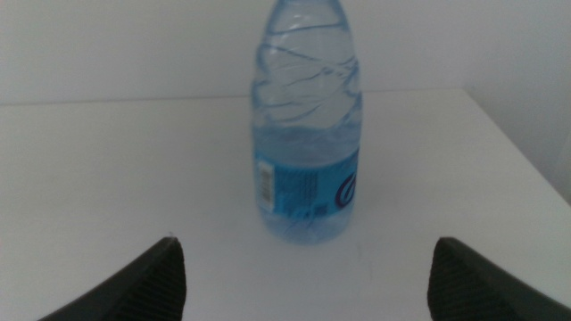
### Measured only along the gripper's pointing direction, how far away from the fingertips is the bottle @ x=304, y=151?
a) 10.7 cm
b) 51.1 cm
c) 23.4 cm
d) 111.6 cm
a

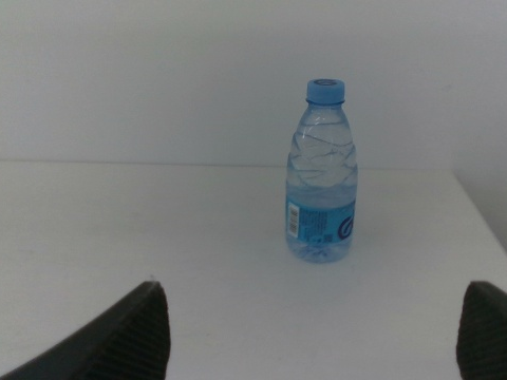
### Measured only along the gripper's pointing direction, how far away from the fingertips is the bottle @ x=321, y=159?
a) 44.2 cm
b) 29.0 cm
b

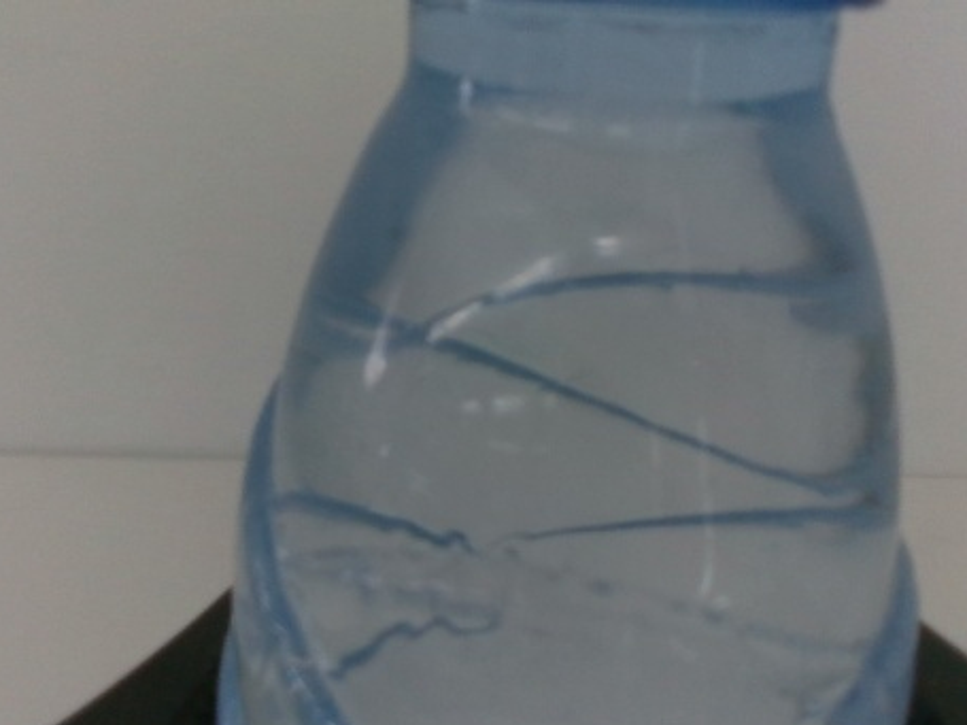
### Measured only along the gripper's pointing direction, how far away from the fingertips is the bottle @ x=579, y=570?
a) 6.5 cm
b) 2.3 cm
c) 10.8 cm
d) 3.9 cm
c

